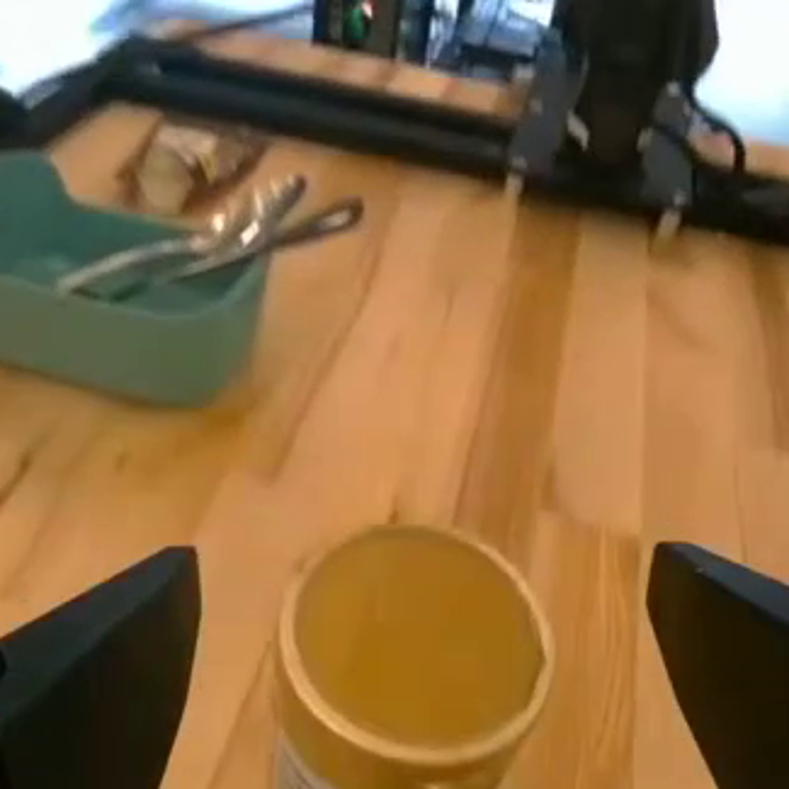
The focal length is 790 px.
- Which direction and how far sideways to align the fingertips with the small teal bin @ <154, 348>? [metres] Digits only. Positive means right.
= -0.098
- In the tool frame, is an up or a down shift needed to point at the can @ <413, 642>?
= down
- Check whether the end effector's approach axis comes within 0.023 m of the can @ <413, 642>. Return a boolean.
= False
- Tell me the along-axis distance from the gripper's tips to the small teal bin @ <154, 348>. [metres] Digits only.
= 0.220
